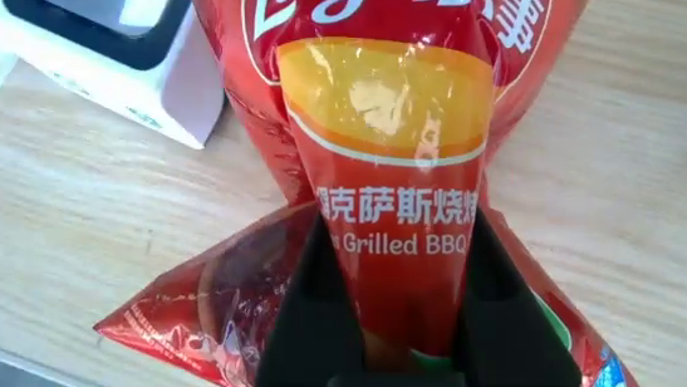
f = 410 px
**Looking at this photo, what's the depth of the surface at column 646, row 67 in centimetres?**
The camera sees the surface at column 646, row 67 at a depth of 20.4 centimetres.

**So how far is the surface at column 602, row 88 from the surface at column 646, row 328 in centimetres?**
The distance from the surface at column 602, row 88 to the surface at column 646, row 328 is 12.0 centimetres.

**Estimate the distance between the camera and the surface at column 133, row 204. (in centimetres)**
The surface at column 133, row 204 appears at a camera distance of 20.7 centimetres.

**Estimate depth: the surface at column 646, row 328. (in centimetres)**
From the lens, the surface at column 646, row 328 is about 18.3 centimetres away.

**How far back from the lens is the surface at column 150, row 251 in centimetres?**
The surface at column 150, row 251 is at a depth of 20.3 centimetres.

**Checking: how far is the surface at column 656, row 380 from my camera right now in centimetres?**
The surface at column 656, row 380 sits 18.0 centimetres from the camera.

